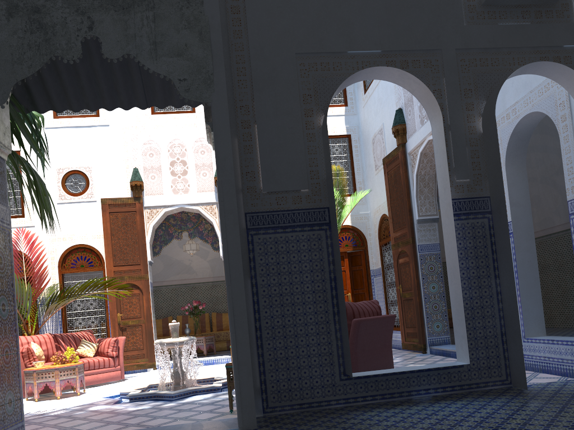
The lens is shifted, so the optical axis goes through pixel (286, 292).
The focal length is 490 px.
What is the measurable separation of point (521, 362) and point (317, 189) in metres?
1.48

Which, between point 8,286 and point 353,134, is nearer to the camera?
point 8,286

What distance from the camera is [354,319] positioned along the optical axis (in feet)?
10.8

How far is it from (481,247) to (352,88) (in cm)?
564

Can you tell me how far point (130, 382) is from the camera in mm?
5934

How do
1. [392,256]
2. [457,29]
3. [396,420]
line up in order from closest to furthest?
[396,420] < [457,29] < [392,256]

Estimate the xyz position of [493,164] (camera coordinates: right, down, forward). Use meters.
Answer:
(1.18, -0.73, 2.81)

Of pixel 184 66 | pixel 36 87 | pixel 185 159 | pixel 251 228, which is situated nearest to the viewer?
pixel 184 66

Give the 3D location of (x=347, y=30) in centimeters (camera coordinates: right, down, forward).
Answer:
(35, -150, 281)

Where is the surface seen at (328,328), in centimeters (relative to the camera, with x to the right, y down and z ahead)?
(23, 20, 270)

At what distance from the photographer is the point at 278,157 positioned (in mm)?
2722

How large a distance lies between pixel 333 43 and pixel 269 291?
4.81 ft

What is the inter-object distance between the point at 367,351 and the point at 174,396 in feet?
5.80

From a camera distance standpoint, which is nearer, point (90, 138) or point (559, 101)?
point (559, 101)

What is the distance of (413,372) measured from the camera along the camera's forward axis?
108 inches

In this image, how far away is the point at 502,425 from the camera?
6.52 ft

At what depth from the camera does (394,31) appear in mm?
2846

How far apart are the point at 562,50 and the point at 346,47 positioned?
4.40 ft

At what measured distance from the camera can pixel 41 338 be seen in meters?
5.78

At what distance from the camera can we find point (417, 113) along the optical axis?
5.49 metres

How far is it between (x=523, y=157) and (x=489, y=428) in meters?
2.77

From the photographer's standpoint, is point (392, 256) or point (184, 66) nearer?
point (184, 66)

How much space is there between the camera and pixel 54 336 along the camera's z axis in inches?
236
